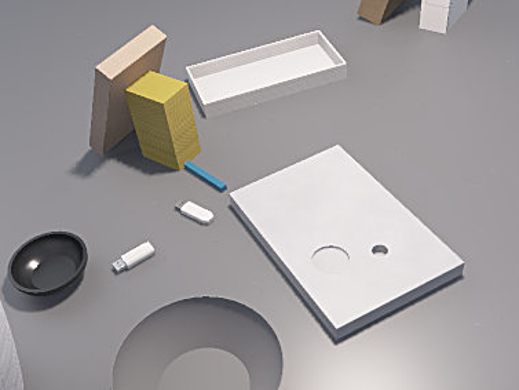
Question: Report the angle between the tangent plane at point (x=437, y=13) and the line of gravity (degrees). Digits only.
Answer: 0

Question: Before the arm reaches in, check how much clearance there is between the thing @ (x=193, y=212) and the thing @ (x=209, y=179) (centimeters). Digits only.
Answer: 4

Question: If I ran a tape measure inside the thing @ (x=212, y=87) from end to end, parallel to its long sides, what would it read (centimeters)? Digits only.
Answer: 20

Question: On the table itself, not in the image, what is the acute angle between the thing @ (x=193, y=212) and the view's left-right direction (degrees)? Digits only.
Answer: 37

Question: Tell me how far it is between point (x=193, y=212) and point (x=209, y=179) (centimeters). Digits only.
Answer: 6

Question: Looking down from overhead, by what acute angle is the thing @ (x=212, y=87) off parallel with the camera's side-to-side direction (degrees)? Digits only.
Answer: 19

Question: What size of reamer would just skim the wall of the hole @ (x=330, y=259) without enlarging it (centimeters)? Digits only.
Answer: 4

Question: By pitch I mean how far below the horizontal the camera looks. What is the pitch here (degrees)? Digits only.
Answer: 43

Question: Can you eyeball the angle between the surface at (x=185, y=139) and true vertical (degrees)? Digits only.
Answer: 0

